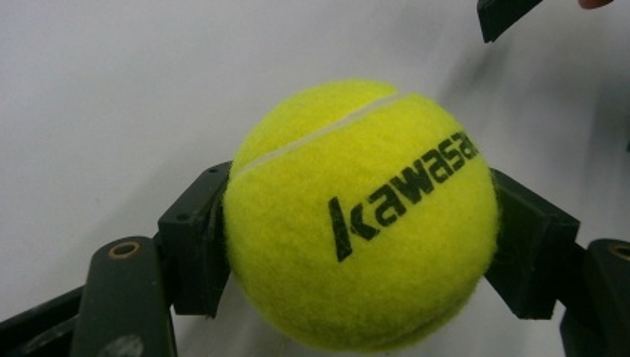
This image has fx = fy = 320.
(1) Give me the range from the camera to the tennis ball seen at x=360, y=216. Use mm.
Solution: The depth is 51 mm.
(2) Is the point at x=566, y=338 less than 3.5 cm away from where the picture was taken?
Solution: no
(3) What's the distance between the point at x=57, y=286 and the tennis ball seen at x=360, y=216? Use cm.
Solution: Somewhere around 10.7 cm.
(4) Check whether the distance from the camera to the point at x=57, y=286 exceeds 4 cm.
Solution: yes
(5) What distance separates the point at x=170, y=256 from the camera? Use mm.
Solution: 69 mm or so.
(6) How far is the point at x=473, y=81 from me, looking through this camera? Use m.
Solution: It's roughly 0.188 m from the lens.
